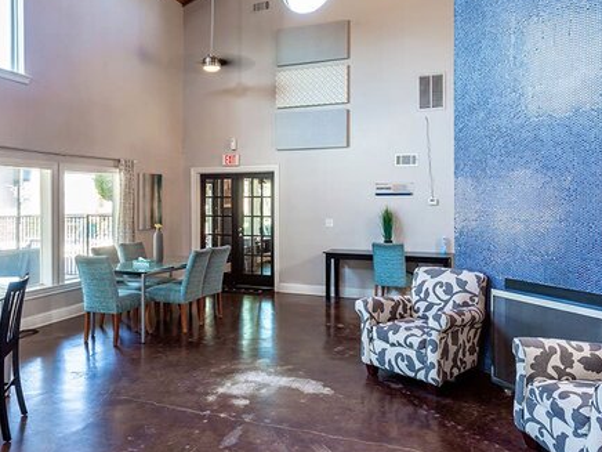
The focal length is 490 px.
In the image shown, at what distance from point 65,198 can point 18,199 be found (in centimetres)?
65

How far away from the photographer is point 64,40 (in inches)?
224

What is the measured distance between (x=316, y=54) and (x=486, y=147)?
3.99 m

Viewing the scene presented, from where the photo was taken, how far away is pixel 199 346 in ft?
15.8

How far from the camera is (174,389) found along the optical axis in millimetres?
3714

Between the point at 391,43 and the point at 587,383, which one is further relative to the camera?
the point at 391,43

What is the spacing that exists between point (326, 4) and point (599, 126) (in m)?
5.21

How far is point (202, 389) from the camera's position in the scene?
3722mm

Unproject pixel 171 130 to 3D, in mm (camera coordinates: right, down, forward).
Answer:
(-2175, -1602, 7931)

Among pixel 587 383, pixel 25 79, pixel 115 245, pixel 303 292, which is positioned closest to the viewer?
pixel 587 383

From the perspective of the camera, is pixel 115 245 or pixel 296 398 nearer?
pixel 296 398

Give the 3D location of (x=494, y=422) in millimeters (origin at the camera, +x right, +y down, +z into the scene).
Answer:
(1240, 1258, 3306)

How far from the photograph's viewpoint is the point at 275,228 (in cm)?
777

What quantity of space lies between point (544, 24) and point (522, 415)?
2635 mm

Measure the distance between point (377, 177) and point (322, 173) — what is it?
849 mm

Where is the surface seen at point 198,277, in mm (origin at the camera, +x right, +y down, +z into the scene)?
(-1147, 561, 5329)

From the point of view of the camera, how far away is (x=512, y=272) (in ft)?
12.9

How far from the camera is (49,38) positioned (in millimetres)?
5471

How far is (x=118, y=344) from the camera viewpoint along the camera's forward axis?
477 cm

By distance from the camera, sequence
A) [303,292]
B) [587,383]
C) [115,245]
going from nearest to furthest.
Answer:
[587,383], [115,245], [303,292]

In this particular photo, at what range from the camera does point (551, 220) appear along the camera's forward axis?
139 inches

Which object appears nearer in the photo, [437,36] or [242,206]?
[437,36]

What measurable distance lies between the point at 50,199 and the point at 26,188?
32 cm
